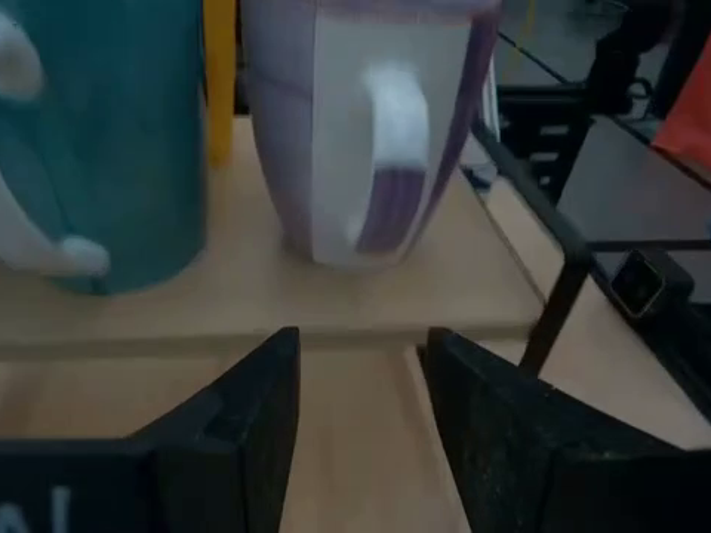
From the viewpoint of this photo, point (699,196) is 226.2 cm away.
The z-distance from the camera to point (160,136) is 15.4 cm.
From the viewpoint of this photo, point (608,168) is 240.8 cm away.
From the viewpoint of this photo, point (462,51) is 14.6 cm away.
Of point (261,394) and point (446,415), the camera is closer to point (261,394).
Taking depth into account, point (350,58) and point (699,196) are 264.9 cm apart.
Relative to the camera, point (350,58) sits at a depth of 14.0 cm.
